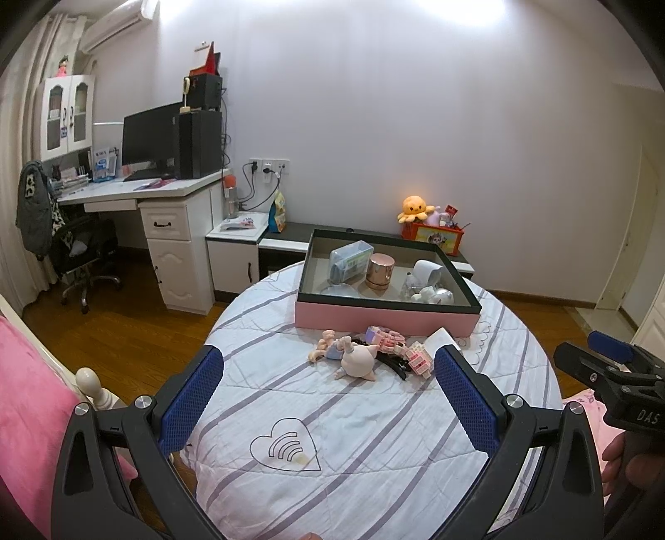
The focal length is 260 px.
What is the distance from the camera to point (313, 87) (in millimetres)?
1158

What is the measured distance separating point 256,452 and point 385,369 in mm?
187

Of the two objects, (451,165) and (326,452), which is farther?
(451,165)

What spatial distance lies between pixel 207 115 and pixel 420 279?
129.0cm

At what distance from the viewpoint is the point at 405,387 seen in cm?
28.1

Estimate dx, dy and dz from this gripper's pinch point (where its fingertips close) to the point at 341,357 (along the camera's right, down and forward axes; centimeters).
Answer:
(2.0, 7.0, 17.8)

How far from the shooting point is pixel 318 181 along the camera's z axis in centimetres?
144.4

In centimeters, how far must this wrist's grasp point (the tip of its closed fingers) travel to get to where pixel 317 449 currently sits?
15.6

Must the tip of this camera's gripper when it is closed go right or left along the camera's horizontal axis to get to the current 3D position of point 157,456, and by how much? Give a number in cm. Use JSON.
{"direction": "left", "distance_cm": 4.2}

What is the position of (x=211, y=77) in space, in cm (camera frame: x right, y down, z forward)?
(-60.0, -102.9, 94.9)

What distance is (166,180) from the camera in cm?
114.6

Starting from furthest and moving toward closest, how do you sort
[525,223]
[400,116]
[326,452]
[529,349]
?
[525,223]
[400,116]
[529,349]
[326,452]

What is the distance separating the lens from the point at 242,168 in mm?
1409

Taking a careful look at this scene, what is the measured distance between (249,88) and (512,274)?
2.27 meters

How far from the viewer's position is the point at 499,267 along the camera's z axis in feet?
5.36

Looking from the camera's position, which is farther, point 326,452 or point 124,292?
point 124,292

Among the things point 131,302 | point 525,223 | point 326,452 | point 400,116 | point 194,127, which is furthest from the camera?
point 525,223

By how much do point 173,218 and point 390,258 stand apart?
1041mm

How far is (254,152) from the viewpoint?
1.37 m

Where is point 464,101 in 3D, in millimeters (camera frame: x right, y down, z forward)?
(826, -1022, 1109)

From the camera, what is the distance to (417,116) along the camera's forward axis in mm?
1202

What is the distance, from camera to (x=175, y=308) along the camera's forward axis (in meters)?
1.33

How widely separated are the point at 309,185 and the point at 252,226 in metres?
0.42

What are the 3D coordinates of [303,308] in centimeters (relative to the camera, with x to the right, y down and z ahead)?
(-3.1, 4.8, 34.3)

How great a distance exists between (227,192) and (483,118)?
1.62 m

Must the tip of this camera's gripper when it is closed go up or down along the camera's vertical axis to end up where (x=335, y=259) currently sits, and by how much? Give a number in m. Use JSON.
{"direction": "up", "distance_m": 0.058}

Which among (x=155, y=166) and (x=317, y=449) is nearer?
(x=317, y=449)
